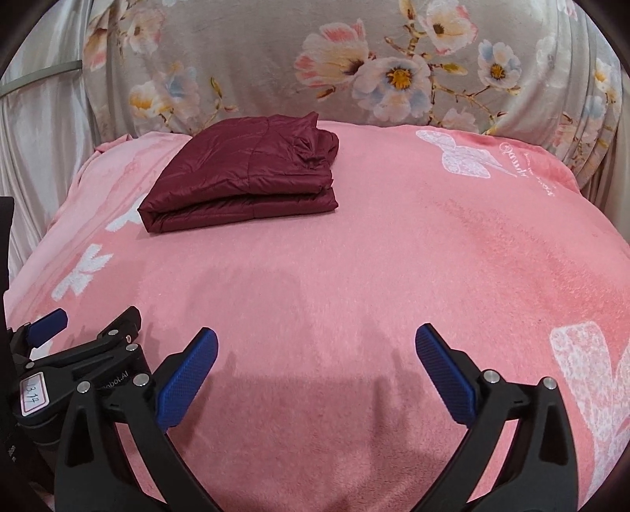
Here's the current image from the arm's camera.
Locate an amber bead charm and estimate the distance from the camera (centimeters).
The camera can't see the amber bead charm from here.
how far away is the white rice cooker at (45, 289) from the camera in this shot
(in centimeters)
This image doesn't seem to have a white rice cooker in it.
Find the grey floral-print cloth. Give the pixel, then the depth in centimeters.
(354, 66), 45.3 centimetres
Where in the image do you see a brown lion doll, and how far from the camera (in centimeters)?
I can't spot any brown lion doll.
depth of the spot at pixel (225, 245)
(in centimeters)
about 24.5 centimetres
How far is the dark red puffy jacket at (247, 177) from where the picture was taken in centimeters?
about 24.5 centimetres
